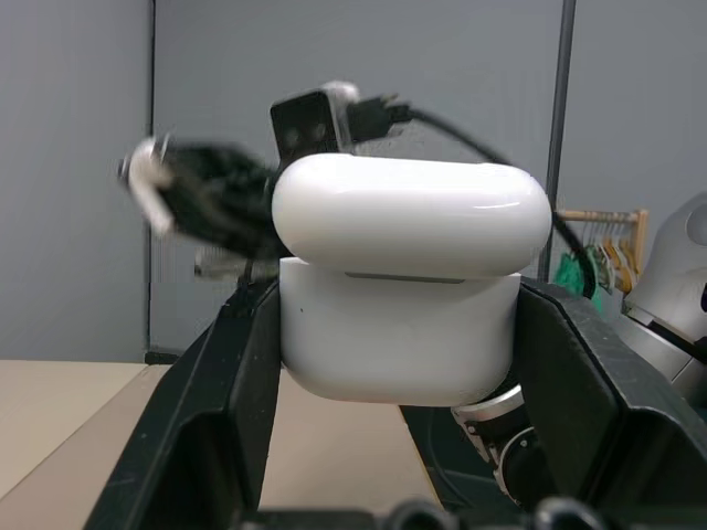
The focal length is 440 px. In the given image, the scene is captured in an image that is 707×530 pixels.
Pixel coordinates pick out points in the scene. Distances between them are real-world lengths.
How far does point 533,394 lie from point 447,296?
0.081 ft

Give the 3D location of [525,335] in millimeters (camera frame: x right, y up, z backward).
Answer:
(35, -14, -88)

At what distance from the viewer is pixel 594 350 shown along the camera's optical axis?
66mm

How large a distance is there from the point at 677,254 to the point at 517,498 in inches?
7.30

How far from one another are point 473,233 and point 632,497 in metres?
0.04

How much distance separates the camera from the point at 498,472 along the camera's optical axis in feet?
0.94

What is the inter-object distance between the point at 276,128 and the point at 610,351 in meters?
0.18

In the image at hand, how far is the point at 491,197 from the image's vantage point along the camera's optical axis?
7.3 cm

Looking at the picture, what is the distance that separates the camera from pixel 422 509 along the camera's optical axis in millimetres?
53

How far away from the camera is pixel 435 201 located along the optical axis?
0.07 m

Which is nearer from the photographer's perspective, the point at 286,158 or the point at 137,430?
the point at 137,430

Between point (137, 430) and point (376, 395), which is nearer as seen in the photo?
point (137, 430)

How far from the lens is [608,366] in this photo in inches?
2.49

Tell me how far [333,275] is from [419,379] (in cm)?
2.7

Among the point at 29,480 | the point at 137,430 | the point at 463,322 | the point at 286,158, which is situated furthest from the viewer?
the point at 29,480

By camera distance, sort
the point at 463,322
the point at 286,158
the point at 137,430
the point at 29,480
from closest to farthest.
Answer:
the point at 137,430 < the point at 463,322 < the point at 286,158 < the point at 29,480

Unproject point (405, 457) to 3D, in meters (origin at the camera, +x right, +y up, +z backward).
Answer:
(0.050, -0.182, -0.413)

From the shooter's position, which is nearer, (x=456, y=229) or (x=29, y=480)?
(x=456, y=229)

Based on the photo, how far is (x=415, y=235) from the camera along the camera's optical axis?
7.3cm

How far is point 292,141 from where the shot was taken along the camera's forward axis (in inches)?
8.15

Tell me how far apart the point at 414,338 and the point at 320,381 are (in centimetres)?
2.1

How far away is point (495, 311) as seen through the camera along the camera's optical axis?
0.09m

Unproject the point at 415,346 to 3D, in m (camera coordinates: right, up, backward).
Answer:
(0.013, -0.016, -0.088)
